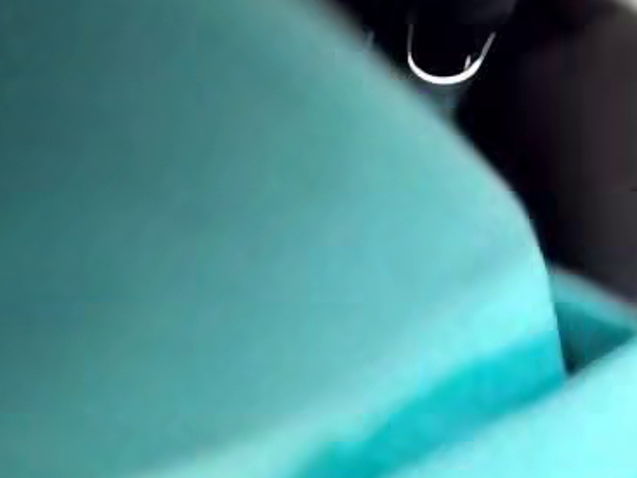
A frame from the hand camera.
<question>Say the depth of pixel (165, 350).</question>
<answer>About 5.5 cm.</answer>
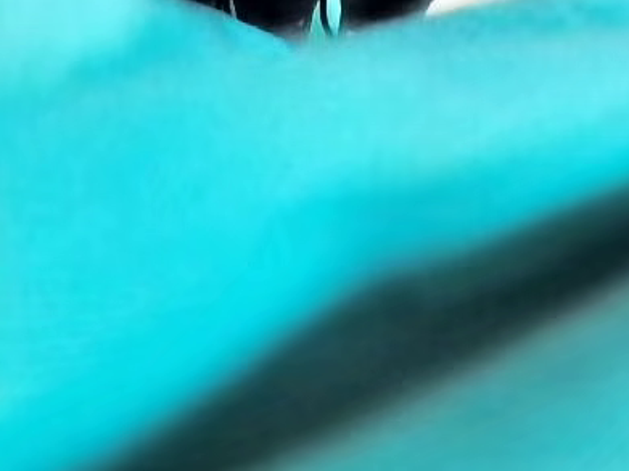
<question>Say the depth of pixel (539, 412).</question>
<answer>About 9.2 cm.</answer>
